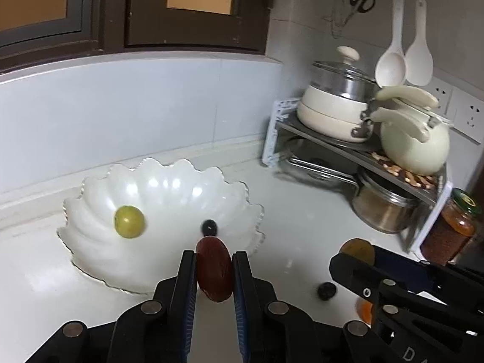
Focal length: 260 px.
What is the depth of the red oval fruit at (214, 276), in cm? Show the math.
Physical size ≈ 3.1 cm
Endpoints: (213, 236), (216, 302)
Size in the image = √((216 - 213)² + (302 - 236)²) = 66 px
Distance from the camera = focal length × physical size / size in the image = 260 × 3.1 / 66 = 12.2 cm
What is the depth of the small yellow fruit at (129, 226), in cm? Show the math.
Physical size ≈ 4.7 cm
Endpoints: (129, 206), (129, 238)
Size in the image = 238 - 206 = 32 px
Distance from the camera = focal length × physical size / size in the image = 260 × 4.7 / 32 = 38.2 cm
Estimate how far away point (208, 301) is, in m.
0.311
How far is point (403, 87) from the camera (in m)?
0.346
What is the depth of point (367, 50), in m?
0.428
